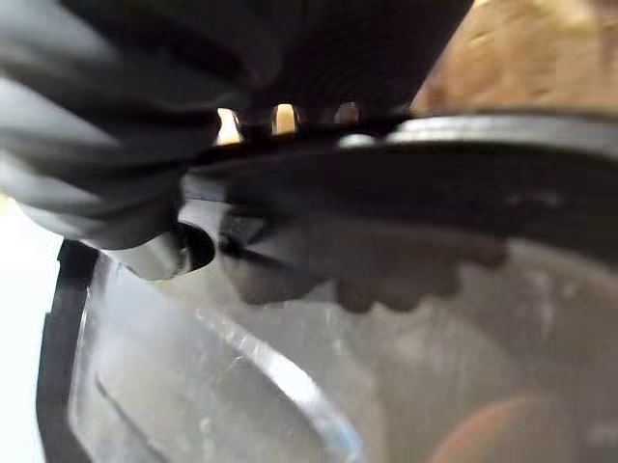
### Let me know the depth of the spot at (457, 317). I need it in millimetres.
108 mm

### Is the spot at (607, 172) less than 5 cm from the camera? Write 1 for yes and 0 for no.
0

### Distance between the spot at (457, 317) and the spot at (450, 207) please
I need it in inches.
1.5 in

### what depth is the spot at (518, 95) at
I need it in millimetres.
128 mm

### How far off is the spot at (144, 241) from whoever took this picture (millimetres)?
96 mm

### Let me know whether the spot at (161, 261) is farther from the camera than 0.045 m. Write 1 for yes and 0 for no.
1

